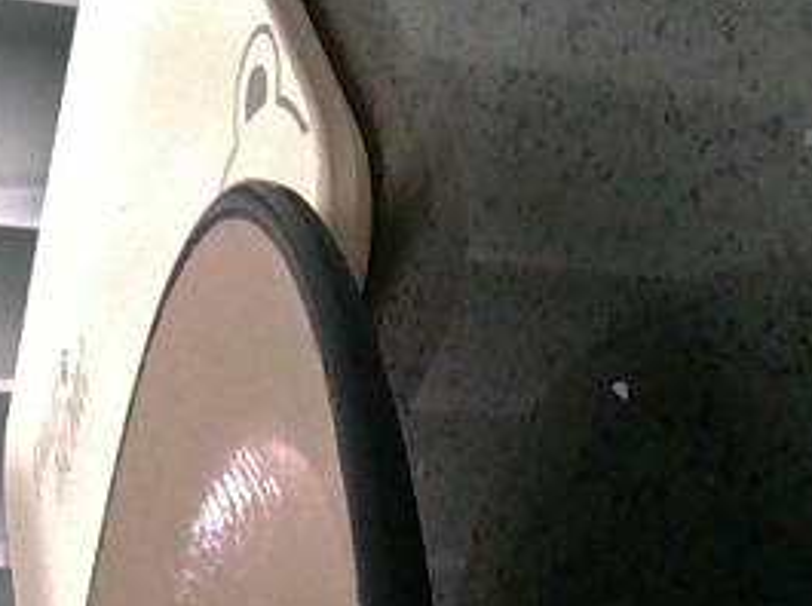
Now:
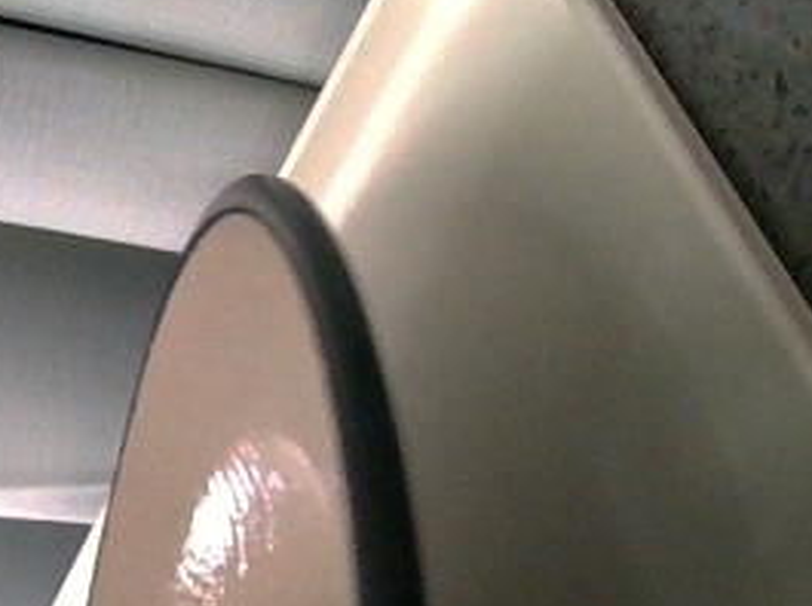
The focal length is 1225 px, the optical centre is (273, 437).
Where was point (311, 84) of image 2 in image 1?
out of view
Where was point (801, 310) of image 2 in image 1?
out of view
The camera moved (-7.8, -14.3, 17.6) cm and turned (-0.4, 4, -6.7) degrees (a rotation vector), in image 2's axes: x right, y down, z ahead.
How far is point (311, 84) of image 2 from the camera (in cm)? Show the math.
In image 1: out of view, so can't triangulate
Estimated depth ≈ 26.0 cm
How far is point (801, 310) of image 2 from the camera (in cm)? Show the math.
In image 1: out of view, so can't triangulate
Estimated depth ≈ 14.0 cm
